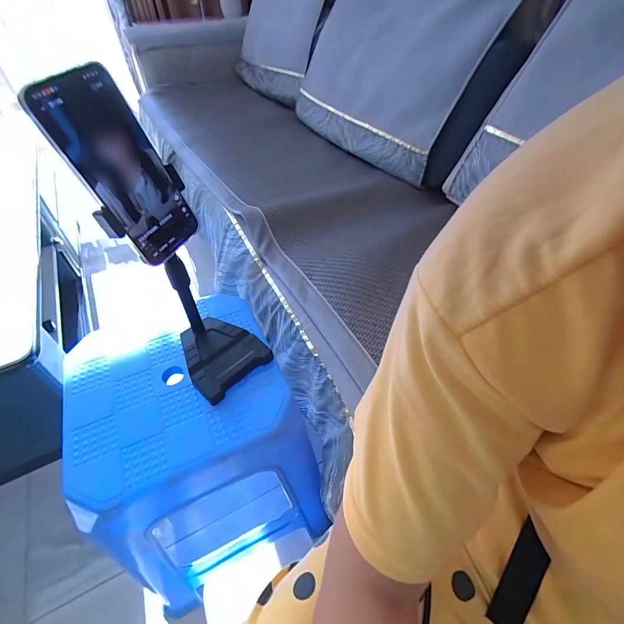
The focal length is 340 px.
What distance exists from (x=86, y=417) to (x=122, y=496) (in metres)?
0.12

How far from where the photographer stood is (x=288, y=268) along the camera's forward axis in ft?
2.15

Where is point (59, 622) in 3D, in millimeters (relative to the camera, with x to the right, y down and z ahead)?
(-470, 578, 636)

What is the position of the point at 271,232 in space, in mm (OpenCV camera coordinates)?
(-84, -164, 708)

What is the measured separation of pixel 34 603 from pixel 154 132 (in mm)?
1427

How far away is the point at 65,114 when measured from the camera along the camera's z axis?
0.26 m

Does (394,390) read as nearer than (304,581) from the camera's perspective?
Yes

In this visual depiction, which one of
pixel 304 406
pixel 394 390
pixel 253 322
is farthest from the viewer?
pixel 304 406

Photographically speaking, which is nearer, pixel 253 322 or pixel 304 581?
pixel 304 581

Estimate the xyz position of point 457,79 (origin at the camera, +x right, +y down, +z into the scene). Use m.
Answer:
(0.311, -0.497, 0.732)

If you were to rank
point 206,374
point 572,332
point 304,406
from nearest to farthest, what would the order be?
point 572,332 < point 206,374 < point 304,406

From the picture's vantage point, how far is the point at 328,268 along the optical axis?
2.101 feet

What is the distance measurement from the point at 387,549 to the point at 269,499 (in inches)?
25.26

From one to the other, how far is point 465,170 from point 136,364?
73.7cm

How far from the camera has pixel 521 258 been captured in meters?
0.14

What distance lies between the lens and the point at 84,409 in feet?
1.44

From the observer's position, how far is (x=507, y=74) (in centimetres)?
71.8

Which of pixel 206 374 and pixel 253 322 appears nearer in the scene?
pixel 206 374

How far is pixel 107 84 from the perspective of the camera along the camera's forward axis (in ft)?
0.90

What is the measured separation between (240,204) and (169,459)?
0.58m

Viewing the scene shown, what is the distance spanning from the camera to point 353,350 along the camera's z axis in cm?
52.4

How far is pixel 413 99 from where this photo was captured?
80.3 cm

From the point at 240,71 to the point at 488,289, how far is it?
71.83 inches
